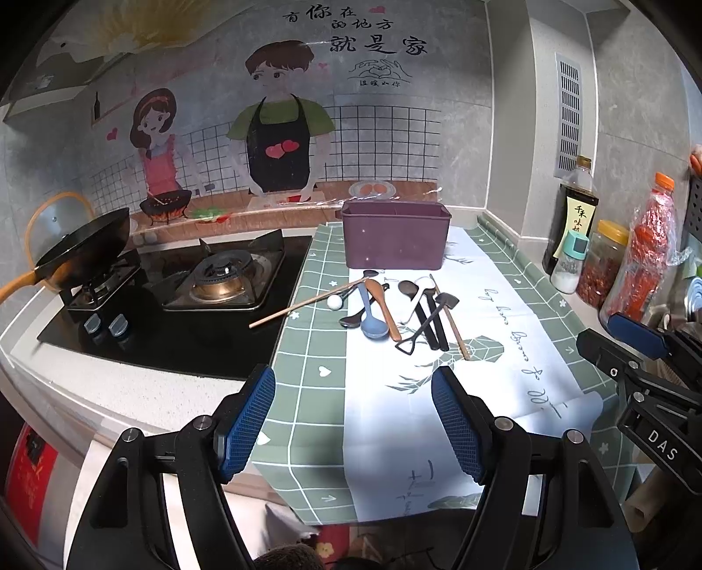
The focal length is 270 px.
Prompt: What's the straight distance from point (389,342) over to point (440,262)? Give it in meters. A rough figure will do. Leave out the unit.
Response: 0.22

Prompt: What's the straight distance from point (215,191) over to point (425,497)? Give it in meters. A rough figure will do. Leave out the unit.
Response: 0.80

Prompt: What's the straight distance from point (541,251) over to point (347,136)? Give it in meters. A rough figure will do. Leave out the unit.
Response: 0.53

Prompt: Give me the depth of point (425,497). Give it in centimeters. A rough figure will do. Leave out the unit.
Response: 24

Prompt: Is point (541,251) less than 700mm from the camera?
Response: yes

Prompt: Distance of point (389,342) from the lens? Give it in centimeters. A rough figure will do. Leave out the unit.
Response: 34

